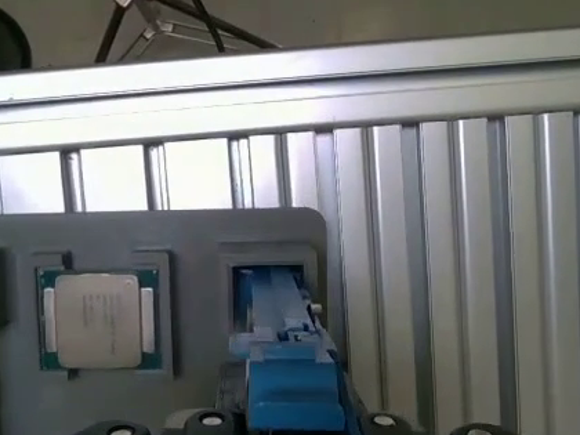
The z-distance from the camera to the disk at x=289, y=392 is 11.9 centimeters.
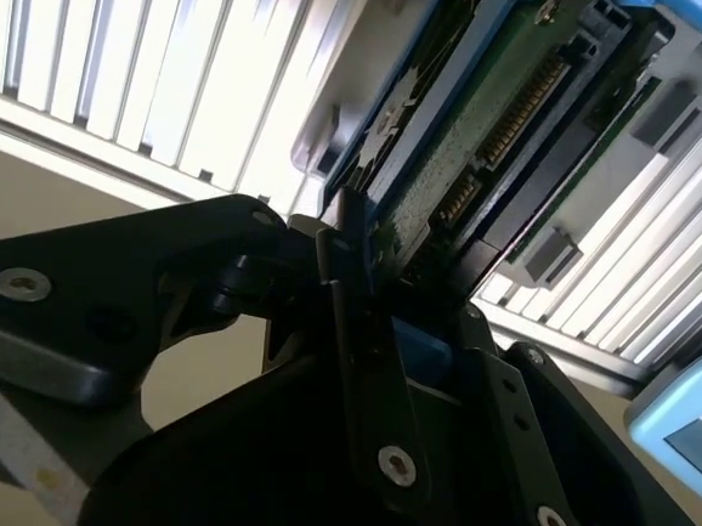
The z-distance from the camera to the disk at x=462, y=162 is 11.8 centimeters.
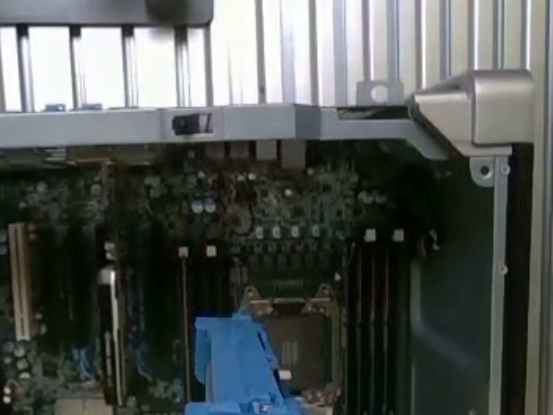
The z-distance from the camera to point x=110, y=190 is 45.1 centimeters.
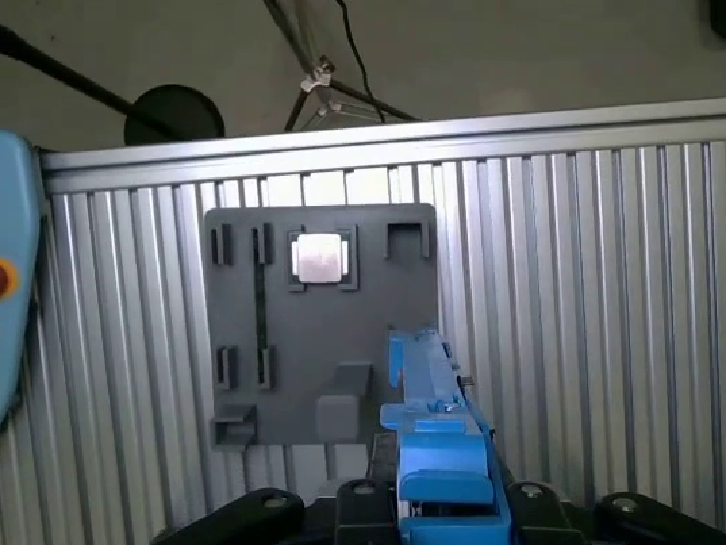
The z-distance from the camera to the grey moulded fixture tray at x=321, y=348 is 47.6 centimeters.
